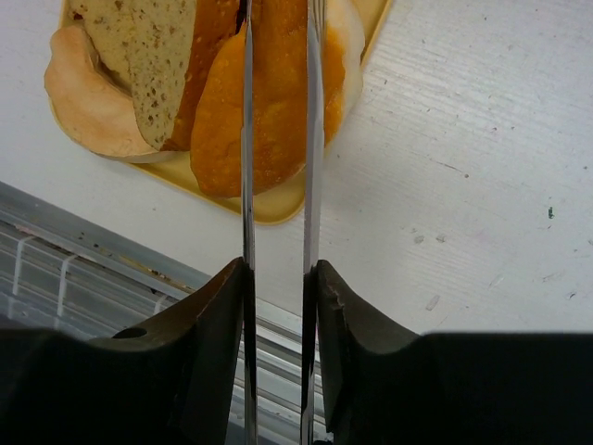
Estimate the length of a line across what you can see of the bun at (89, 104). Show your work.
Physical size ≈ 9.2 cm
Opposite edges: (50, 48), (131, 162)
Apparent size = √((131 - 50)² + (162 - 48)²) = 140 px
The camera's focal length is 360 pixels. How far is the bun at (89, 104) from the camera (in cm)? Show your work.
Depth = focal length · physical size / apparent size = 360 · 9.2 / 140 = 23.7 cm
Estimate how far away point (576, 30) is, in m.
0.218
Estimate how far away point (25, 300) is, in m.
0.364
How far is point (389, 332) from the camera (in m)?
0.077
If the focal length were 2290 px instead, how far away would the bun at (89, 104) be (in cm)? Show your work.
Depth = focal length · physical size / apparent size = 2290 · 9.2 / 140 = 150.5 cm
